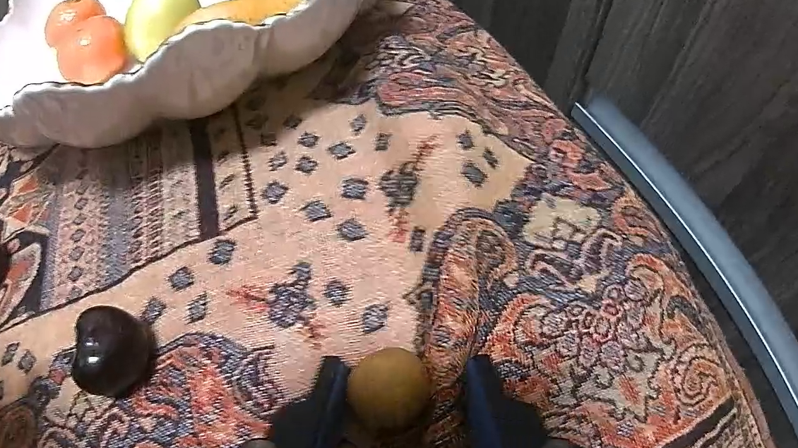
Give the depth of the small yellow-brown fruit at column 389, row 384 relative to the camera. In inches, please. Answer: 4.3 inches, roughly.
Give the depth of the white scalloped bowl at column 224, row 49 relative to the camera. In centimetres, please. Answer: Maybe 12.3 centimetres.
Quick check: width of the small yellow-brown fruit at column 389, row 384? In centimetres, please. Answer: 2.2 centimetres, roughly.
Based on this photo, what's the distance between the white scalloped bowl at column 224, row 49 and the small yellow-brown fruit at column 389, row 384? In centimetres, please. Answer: I'd say 11.6 centimetres.
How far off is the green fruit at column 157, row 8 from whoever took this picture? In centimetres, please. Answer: 17.1 centimetres from the camera.
